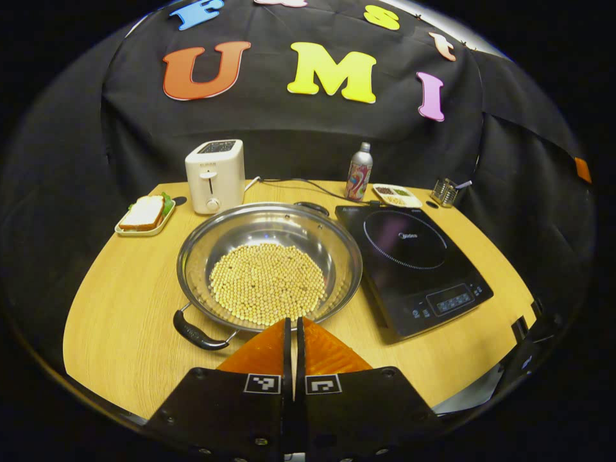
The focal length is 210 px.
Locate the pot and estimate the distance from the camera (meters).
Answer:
(269, 267), 0.325 meters

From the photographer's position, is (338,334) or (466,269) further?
(466,269)

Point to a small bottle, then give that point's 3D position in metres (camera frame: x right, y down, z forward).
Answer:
(359, 172), at (0.141, -0.181, 0.525)

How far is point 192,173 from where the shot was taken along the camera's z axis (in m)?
0.37

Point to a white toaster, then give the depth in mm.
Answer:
(215, 175), 384 mm

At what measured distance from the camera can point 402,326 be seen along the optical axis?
210 mm

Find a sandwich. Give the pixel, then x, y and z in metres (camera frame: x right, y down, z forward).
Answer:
[145,215], at (-0.367, -0.043, 0.358)

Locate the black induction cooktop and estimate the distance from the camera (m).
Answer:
(413, 263), 0.303 m

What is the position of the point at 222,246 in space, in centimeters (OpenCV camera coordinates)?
(-14.6, 2.9, 32.7)

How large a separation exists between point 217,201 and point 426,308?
0.45 meters

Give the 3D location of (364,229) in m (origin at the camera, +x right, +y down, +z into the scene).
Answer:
(0.106, -0.004, 0.373)

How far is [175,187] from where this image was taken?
55.0 cm

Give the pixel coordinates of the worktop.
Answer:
[121,321]

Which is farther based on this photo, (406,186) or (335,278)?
(406,186)

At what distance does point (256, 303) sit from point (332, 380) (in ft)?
0.74

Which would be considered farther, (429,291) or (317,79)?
(317,79)

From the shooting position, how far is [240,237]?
0.35 meters

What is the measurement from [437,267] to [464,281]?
0.207 feet

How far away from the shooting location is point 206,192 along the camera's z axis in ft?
1.32

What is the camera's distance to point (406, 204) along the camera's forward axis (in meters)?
0.54

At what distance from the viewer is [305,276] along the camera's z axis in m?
0.32

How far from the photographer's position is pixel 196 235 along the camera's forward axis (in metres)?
0.29

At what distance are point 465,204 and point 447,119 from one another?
0.49 metres
